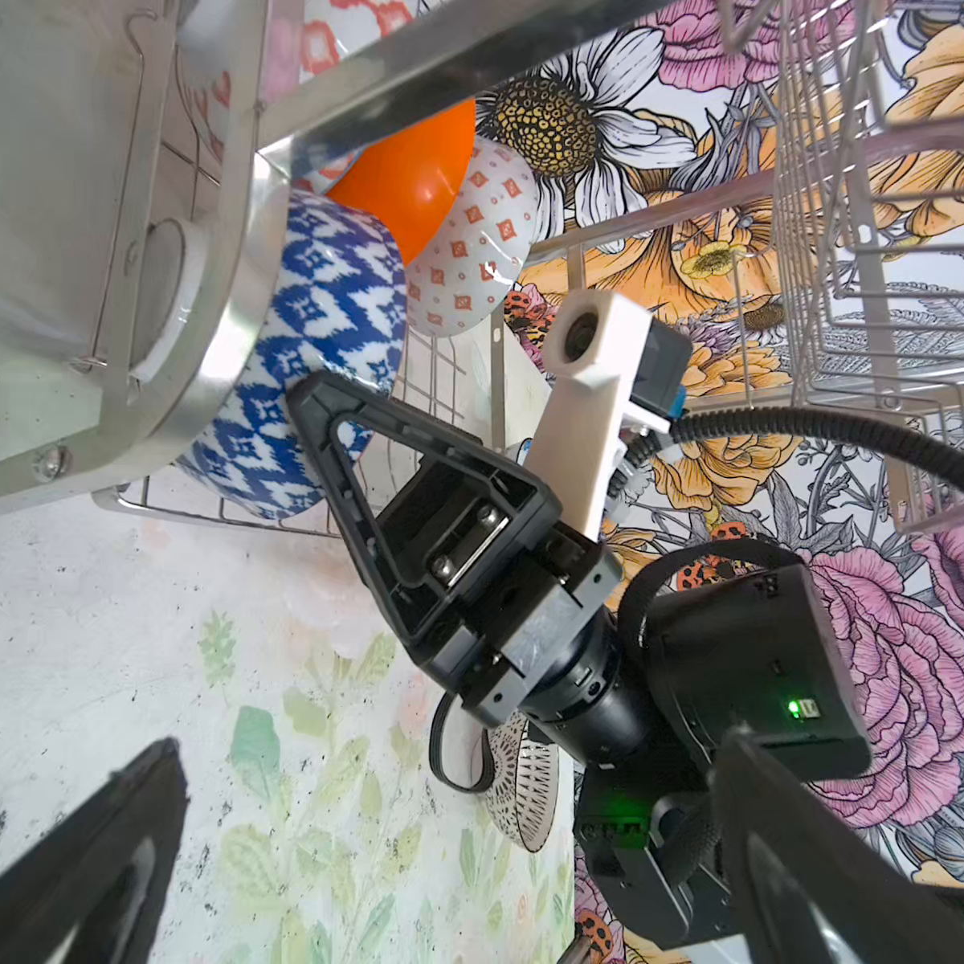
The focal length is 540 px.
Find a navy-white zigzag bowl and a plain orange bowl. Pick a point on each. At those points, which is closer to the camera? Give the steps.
Navy-white zigzag bowl: at (319, 334), depth ≈ 16.0 cm
Plain orange bowl: at (410, 183), depth ≈ 24.9 cm
Depths: 16.0 < 24.9
Closer to the camera: navy-white zigzag bowl
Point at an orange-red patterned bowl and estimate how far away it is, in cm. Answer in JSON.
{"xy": [474, 250], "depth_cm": 29.9}
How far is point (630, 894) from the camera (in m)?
0.221
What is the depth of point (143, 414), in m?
0.129
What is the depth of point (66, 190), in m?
0.233
